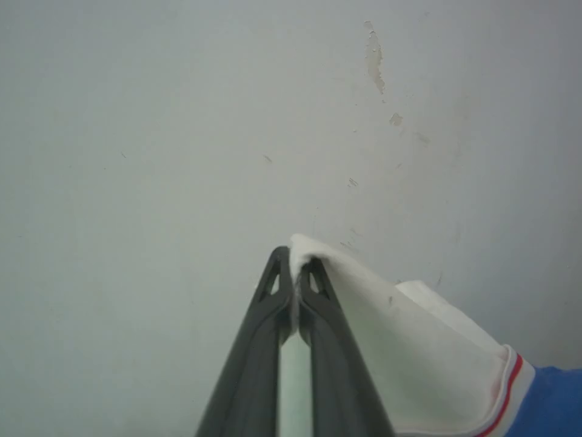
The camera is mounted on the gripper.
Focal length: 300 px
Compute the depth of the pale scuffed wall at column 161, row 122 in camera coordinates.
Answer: about 41.2cm
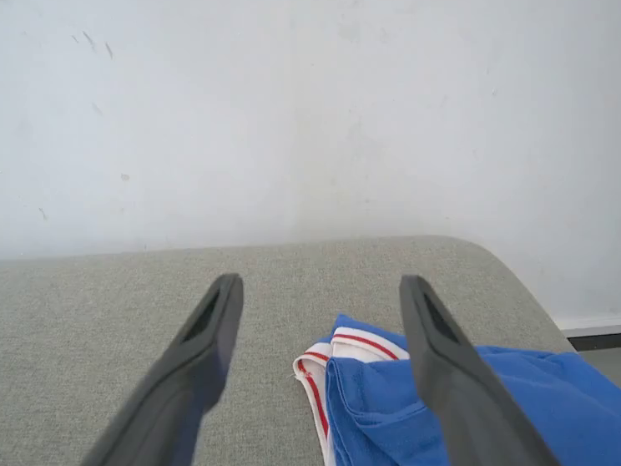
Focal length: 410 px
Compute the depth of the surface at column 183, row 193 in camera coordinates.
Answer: about 54.9cm
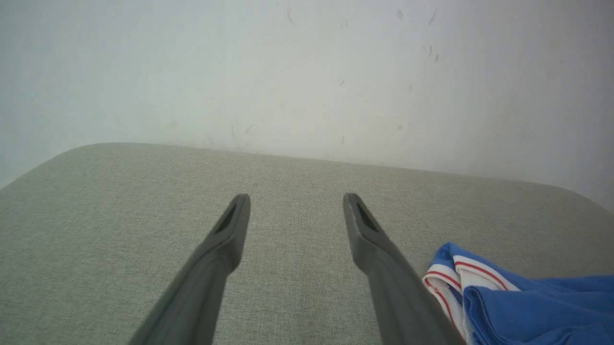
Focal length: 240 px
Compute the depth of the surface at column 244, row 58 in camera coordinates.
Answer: about 47.9cm
